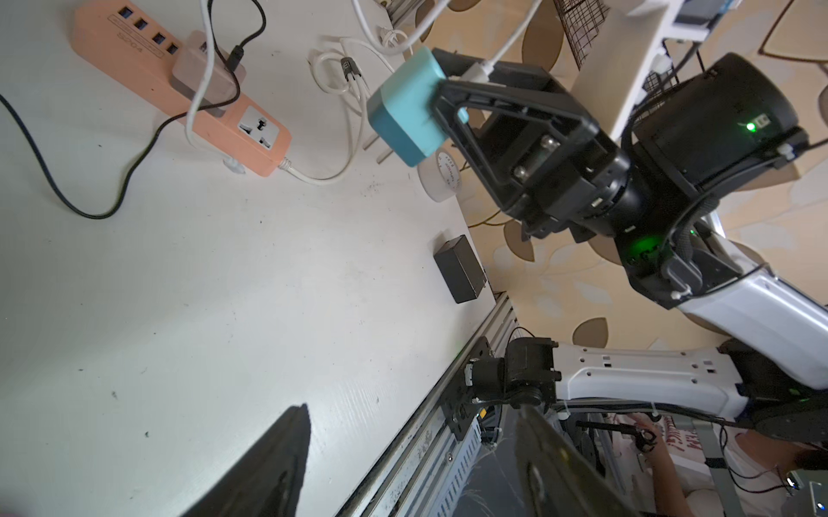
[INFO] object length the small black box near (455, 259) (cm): 11
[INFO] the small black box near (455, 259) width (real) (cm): 7
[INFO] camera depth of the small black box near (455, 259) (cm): 51
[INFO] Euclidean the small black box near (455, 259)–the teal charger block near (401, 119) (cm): 37
